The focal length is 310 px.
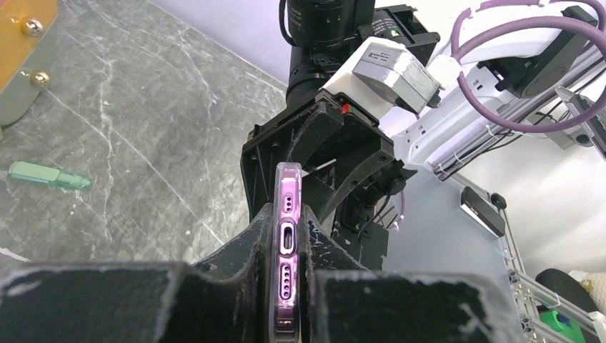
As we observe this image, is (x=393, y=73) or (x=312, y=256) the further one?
(x=393, y=73)

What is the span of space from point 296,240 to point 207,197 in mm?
430

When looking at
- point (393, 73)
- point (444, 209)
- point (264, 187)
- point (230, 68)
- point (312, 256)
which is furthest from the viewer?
point (444, 209)

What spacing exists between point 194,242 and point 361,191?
0.342m

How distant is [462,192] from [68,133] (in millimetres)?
935

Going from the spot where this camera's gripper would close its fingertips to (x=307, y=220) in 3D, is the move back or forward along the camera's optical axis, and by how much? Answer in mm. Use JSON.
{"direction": "back", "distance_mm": 33}

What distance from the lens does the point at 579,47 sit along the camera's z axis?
365 millimetres

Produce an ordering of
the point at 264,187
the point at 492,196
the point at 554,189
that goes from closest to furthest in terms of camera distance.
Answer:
the point at 264,187, the point at 492,196, the point at 554,189

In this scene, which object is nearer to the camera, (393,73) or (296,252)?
(296,252)

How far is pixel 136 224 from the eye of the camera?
42.1cm

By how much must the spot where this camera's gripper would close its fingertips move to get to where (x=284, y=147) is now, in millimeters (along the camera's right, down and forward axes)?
(-8, -38, 98)

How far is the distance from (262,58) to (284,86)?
0.354 feet

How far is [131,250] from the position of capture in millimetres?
400

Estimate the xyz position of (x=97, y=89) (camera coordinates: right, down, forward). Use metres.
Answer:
(-0.348, -0.142, 0.519)

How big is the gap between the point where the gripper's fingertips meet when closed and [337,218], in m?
0.466

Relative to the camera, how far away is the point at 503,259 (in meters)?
0.813

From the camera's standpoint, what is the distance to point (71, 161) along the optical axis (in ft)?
1.406

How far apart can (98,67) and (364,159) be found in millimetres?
542

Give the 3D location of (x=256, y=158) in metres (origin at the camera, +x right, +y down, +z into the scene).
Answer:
(-0.039, -0.013, 0.261)

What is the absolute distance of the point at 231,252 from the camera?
87mm

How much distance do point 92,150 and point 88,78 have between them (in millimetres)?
157

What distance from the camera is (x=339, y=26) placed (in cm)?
24.7

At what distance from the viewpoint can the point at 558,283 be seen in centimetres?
125.3

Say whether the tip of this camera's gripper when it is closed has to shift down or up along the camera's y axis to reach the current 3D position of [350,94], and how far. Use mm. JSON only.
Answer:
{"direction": "up", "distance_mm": 75}

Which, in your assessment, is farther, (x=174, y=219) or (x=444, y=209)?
(x=444, y=209)

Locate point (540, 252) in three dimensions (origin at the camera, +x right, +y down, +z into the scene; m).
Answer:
(1.022, 0.339, 1.308)

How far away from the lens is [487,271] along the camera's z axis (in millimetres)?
746
